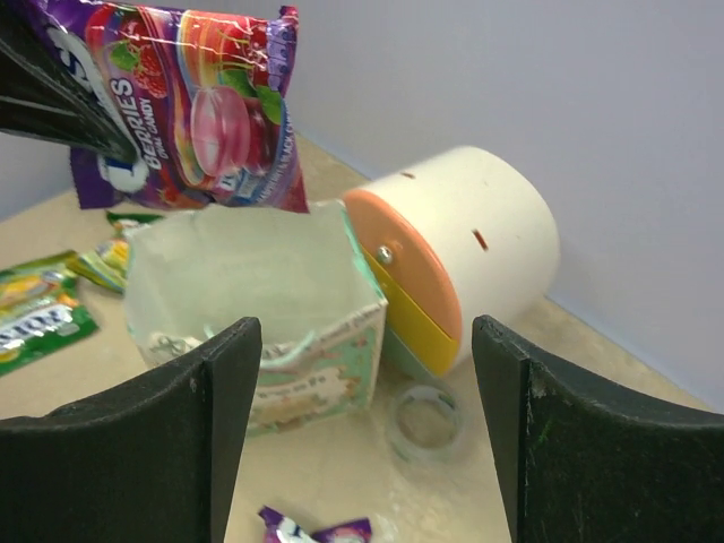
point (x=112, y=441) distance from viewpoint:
6 centimeters
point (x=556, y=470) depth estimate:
8 centimeters
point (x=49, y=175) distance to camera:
76 centimeters
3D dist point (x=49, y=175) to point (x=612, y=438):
93 centimeters
